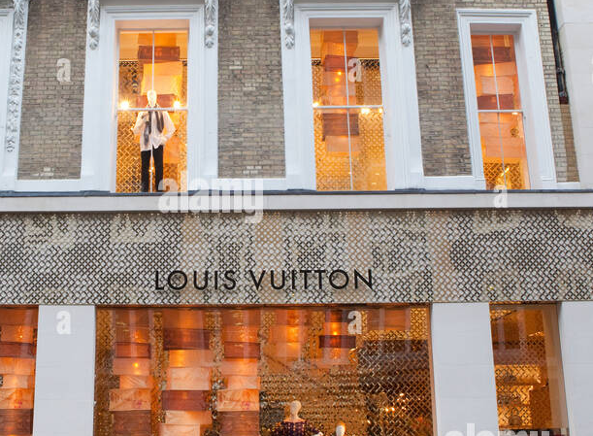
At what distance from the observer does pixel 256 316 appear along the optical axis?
11160 mm

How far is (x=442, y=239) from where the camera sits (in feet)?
37.8

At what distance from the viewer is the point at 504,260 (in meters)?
11.6

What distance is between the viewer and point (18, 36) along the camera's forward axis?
11650 mm

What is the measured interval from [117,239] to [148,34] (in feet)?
12.6

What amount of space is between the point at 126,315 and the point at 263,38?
5211 mm

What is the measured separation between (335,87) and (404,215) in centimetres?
261

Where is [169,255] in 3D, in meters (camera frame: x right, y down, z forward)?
(-2.01, 0.60, 10.98)

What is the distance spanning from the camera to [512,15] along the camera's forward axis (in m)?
13.1

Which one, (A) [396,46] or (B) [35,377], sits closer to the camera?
(B) [35,377]

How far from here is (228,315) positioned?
11121mm

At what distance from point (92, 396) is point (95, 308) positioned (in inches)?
53.1

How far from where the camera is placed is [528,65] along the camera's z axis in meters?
13.0

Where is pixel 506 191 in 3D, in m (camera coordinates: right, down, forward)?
(3.29, -0.40, 11.78)

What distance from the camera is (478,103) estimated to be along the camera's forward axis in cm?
1285

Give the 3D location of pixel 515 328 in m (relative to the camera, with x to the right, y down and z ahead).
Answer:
(3.42, 1.76, 11.65)

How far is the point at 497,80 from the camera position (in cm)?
1305

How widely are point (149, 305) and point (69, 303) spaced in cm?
125

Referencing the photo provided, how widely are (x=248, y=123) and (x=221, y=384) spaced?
4.27m
